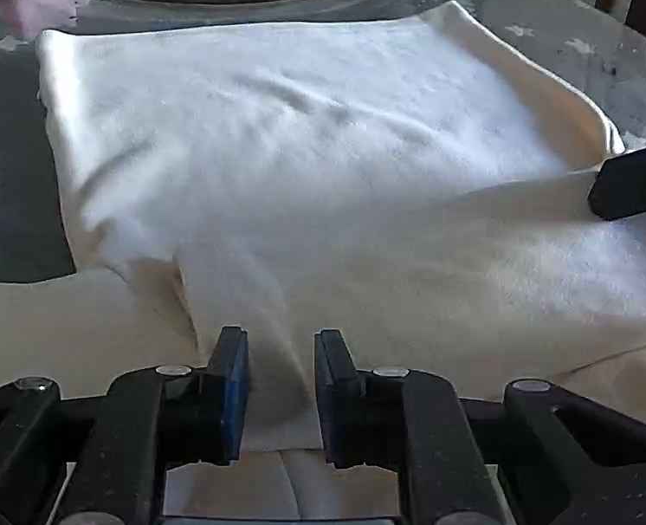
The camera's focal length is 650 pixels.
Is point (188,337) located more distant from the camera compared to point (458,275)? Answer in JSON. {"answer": false}
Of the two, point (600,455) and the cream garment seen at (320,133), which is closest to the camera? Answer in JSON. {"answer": "point (600,455)"}
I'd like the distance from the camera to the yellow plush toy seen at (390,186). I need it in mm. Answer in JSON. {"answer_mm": null}
